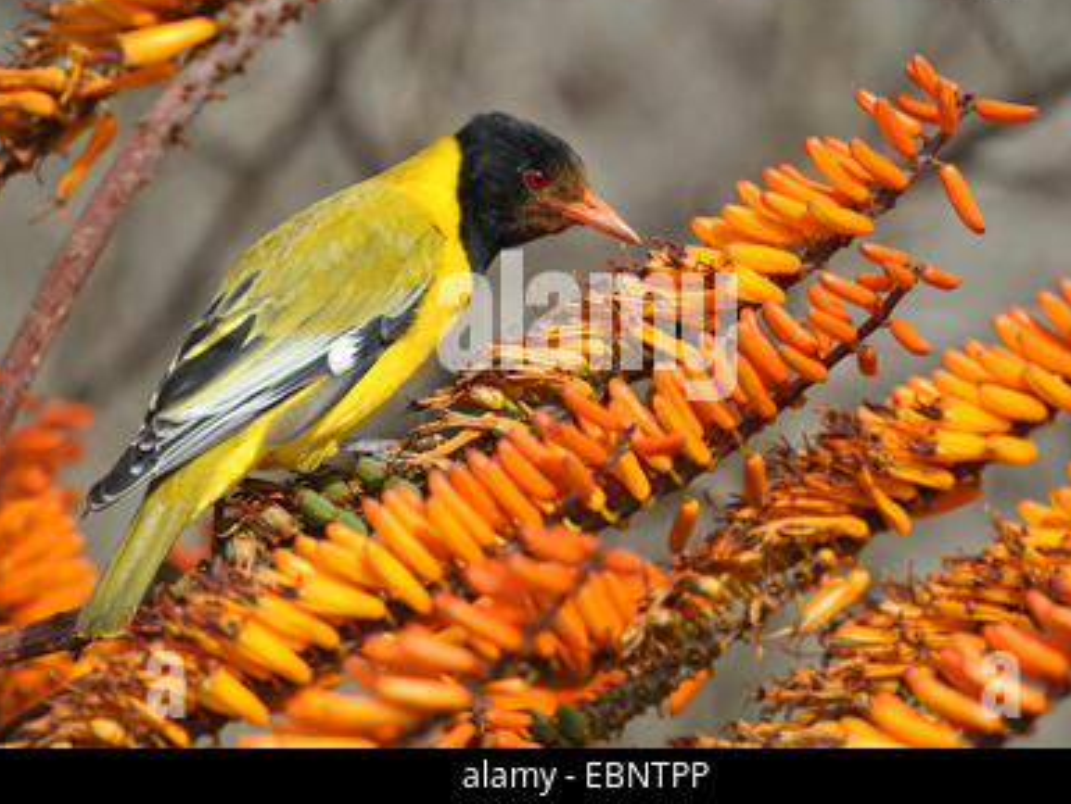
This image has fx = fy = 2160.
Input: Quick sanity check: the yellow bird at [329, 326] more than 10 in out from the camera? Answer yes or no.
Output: Yes
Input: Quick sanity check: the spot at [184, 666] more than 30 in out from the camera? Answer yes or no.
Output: No
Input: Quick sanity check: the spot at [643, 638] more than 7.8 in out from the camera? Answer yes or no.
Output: Yes
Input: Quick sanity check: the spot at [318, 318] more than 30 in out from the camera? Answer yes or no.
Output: No
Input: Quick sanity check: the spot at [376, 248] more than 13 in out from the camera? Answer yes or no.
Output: Yes
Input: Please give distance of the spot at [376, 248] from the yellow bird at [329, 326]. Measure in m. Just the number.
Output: 0.036
